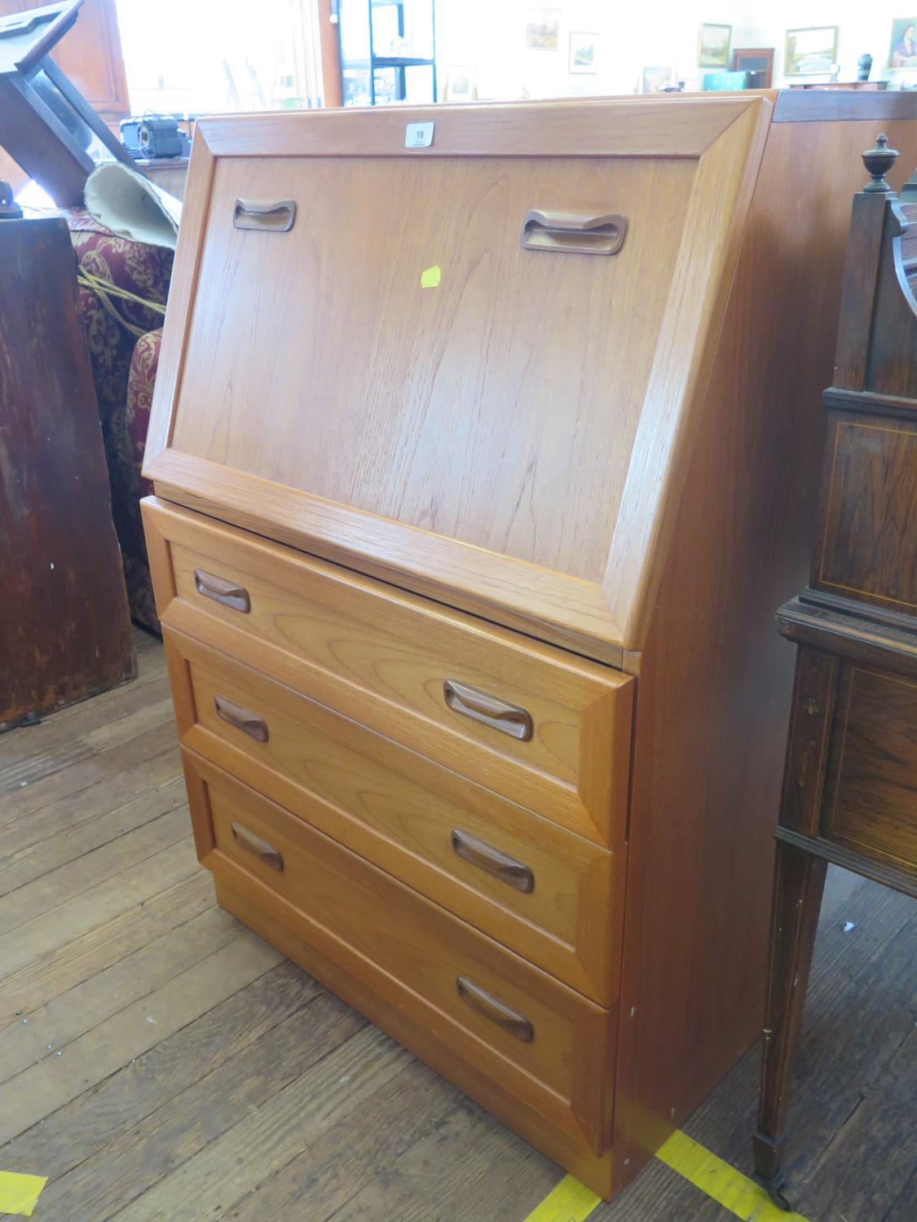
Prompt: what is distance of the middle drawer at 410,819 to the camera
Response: 2.0 m, roughly.

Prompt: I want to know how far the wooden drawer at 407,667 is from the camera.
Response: Roughly 1.9 m from the viewpoint.

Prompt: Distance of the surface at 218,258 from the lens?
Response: It's about 2.1 m away.

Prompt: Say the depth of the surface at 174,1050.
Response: 2.3 m or so.

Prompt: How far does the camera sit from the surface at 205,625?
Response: That's 2.3 m.

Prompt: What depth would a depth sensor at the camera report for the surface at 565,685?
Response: About 1.7 m.

